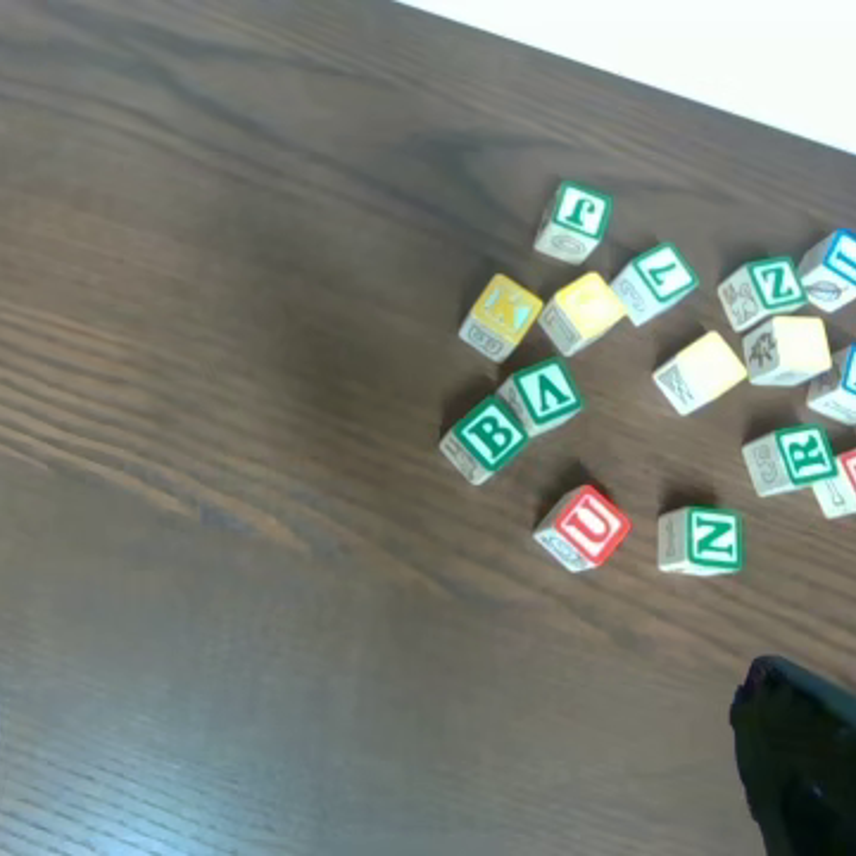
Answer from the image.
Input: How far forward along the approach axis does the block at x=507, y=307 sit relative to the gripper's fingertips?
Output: ~32.2 cm.
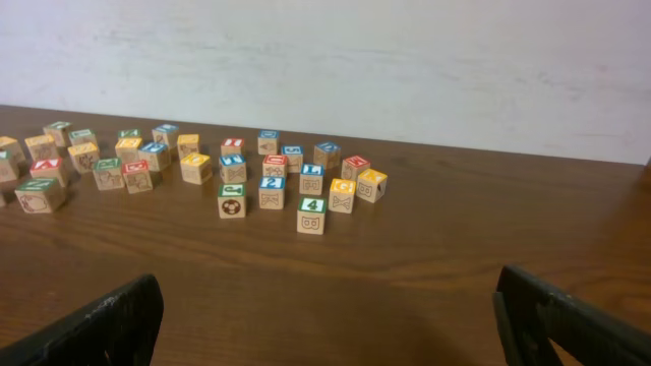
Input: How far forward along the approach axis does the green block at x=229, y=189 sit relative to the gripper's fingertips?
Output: ~27.8 cm.
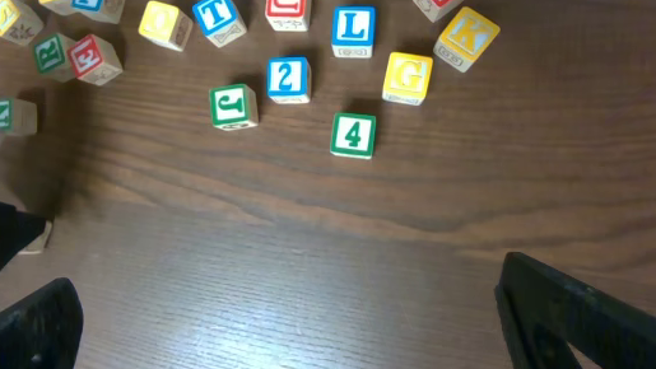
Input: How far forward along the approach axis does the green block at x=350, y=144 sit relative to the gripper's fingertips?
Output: ~20.4 cm.
